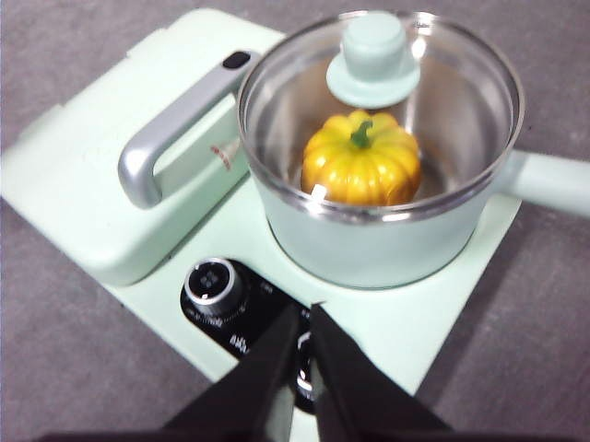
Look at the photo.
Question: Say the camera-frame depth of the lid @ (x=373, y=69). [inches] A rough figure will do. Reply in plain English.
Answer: Estimated at 8 inches.

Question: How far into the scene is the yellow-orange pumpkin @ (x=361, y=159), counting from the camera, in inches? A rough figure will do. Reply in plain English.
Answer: Roughly 10 inches from the viewpoint.

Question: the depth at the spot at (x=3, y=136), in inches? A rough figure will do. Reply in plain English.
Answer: The camera is 19 inches from the spot at (x=3, y=136).

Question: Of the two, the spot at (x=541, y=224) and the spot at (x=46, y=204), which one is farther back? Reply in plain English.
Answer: It would be the spot at (x=541, y=224).

